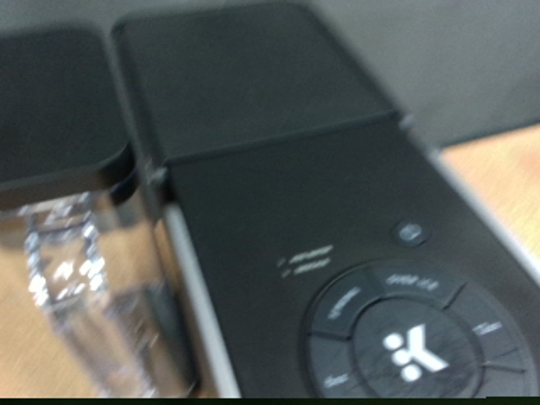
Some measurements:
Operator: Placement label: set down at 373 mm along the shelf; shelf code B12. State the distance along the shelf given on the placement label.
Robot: The label gives 373 mm along the shelf.
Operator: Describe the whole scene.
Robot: A dark appliance with a round button panel, marked with a white K-shaped logo and dots, is seen close up and at an angle. To its left is a clear, shiny container under a black lid. The image is blurry, with a light brown surface below and a dark grey backdrop behind.
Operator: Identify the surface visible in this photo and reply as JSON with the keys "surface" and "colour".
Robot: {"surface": "wood-look tabletop", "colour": "light brown"}
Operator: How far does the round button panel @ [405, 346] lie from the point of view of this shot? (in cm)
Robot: around 16cm
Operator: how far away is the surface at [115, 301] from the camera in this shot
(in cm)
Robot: around 24cm
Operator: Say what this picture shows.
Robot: It is a blurry close-up of a black machine with a round control panel, next to a clear container with a black lid.
